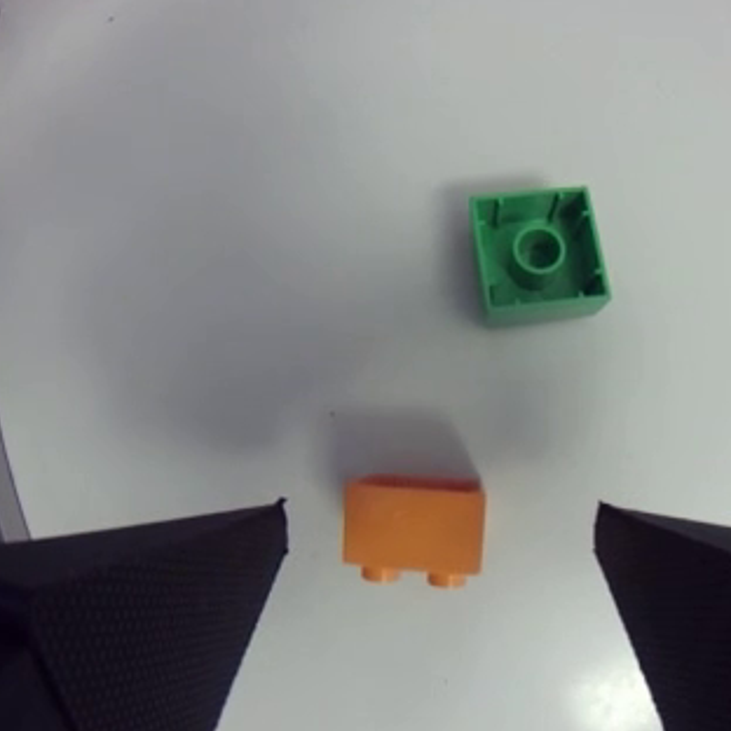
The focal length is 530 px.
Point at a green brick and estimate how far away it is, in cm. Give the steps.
Position in the image: (544, 279)
Opposite edges: (479, 262), (597, 247)
Span in pixels = sqrt((597 - 479)^2 + (262 - 247)^2) = 119 px
True span ≈ 3.2 cm
Depth = focal length * true span / span in pixels = 530 * 3.2 / 119 = 14.3 cm
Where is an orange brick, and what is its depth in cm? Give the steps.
Position in the image: (413, 516)
Opposite edges: (345, 526), (480, 535)
Span in pixels = sqrt((480 - 345)^2 + (535 - 526)^2) = 135 px
True span ≈ 3.0 cm
Depth = focal length * true span / span in pixels = 530 * 3.0 / 135 = 11.8 cm
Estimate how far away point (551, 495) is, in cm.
14.5
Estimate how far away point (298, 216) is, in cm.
15.7
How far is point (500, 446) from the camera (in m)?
0.147
